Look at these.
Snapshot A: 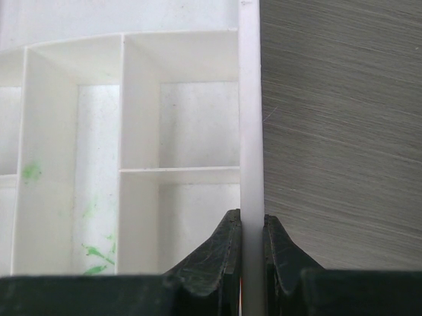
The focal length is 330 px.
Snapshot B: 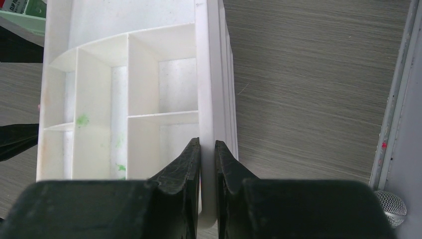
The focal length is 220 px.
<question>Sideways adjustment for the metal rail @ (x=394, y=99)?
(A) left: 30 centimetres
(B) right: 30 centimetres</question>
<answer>(B) right: 30 centimetres</answer>
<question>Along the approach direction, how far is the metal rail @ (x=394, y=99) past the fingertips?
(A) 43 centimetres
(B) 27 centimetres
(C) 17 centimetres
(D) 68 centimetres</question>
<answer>(C) 17 centimetres</answer>
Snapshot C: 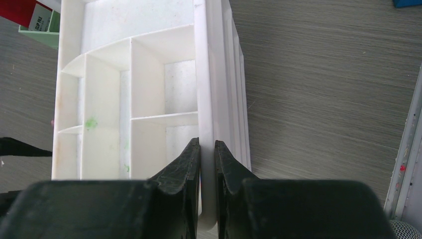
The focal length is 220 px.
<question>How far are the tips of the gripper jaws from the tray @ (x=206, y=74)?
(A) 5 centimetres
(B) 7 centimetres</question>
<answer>(A) 5 centimetres</answer>
